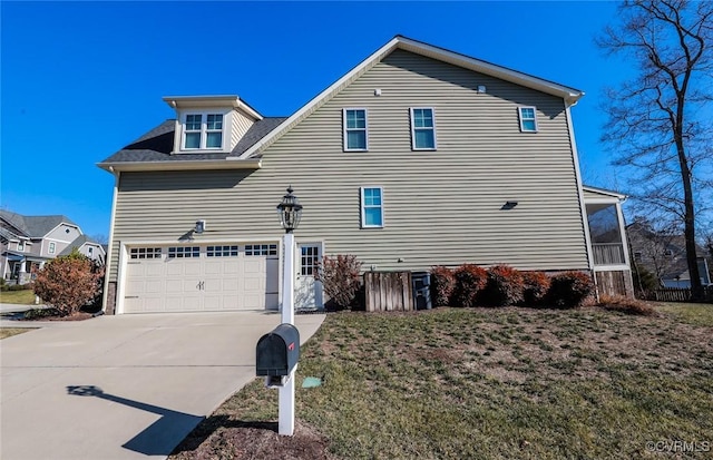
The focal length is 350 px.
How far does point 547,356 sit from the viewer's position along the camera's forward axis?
5730mm

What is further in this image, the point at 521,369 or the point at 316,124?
the point at 316,124

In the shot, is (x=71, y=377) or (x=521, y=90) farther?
(x=521, y=90)

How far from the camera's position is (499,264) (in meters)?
11.2

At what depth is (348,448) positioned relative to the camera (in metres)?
3.15

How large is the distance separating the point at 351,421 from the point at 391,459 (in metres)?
0.70

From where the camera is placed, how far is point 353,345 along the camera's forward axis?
6.41 meters

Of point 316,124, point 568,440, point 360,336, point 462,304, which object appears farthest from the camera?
point 316,124

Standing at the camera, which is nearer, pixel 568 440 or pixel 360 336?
pixel 568 440

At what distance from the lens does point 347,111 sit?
39.6ft

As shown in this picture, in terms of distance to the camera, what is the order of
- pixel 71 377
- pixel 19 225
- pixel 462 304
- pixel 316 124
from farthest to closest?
pixel 19 225
pixel 316 124
pixel 462 304
pixel 71 377

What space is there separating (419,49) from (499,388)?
37.5 feet

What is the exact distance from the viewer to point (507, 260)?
11406 mm

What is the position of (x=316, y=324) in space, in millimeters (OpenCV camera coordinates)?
(-921, 2206, 8234)

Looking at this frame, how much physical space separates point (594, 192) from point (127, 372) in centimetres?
1431

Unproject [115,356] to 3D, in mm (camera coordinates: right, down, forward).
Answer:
(-4110, 2164, 6023)

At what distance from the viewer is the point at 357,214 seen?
11453 millimetres

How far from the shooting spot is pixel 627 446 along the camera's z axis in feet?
11.1

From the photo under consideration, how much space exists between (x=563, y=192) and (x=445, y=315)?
6804 millimetres

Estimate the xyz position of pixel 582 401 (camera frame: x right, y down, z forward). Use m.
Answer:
(2.72, 2.06, 4.25)

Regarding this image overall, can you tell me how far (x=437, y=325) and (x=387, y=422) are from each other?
413 centimetres

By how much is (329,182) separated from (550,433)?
30.4 ft

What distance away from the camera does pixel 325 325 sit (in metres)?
7.99
